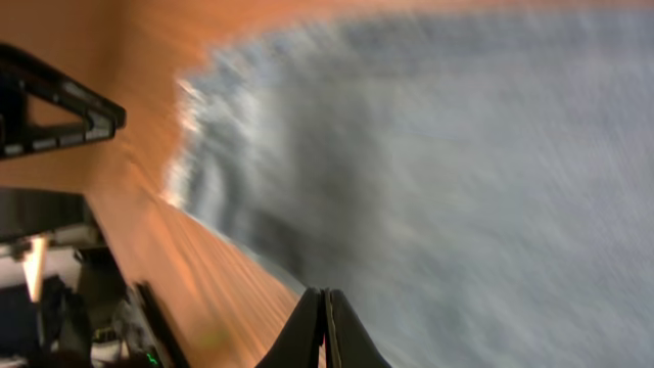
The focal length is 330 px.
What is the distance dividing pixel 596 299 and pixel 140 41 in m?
0.708

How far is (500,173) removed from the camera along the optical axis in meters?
0.195

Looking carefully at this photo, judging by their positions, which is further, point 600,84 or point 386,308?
point 386,308

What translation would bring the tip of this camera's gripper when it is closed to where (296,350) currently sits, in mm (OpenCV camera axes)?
(-5, -5, -35)

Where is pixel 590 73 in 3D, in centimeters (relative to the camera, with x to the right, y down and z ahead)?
(13.7, -5.7, 16.9)

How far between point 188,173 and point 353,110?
0.276m

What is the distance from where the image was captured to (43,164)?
710mm

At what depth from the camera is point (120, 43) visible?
2.188ft

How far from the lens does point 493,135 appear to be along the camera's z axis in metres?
0.198

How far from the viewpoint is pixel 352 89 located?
0.271 metres

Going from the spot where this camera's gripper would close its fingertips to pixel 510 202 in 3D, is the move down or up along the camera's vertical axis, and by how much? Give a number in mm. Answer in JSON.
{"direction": "up", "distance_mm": 23}

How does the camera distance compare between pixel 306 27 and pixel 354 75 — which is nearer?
pixel 354 75

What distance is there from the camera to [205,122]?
422 millimetres

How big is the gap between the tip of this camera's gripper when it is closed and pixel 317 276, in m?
0.195

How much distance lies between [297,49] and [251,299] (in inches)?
10.01

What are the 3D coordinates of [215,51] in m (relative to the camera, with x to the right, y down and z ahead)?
(-0.138, -0.166, 0.418)

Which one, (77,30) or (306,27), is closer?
(306,27)

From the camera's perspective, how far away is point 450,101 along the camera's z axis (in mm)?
217

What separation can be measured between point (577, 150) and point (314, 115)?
0.638 feet

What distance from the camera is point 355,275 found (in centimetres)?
25.9

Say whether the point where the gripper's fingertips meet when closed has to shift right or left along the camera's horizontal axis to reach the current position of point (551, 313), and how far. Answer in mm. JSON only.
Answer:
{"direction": "right", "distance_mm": 121}

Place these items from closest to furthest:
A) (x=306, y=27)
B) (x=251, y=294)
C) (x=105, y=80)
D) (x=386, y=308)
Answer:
(x=386, y=308)
(x=306, y=27)
(x=251, y=294)
(x=105, y=80)

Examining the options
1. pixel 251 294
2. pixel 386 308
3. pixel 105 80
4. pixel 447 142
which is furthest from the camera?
pixel 105 80

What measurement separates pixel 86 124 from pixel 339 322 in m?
0.208

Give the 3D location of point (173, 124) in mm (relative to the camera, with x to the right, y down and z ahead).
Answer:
(-221, -86, 485)

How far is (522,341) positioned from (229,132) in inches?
13.13

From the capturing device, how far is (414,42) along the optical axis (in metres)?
0.236
